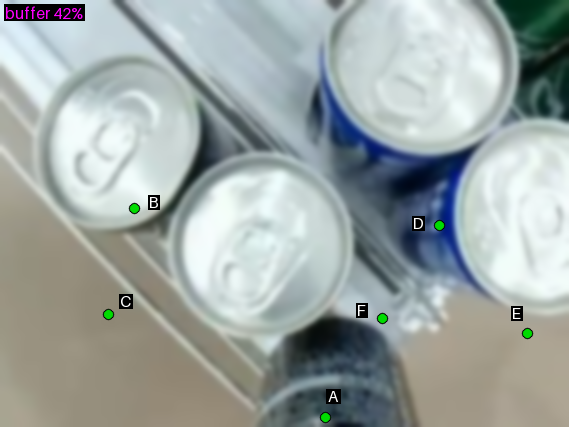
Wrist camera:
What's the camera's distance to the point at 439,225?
17.0 cm
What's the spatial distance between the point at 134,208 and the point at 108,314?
14.5 cm
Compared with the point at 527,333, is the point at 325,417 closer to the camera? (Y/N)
Y
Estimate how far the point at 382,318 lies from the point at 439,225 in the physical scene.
12.9 cm
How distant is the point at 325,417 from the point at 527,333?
20.2 cm
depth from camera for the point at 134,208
17.3 cm
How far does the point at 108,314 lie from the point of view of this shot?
30.1 cm
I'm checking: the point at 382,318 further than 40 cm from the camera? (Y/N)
N
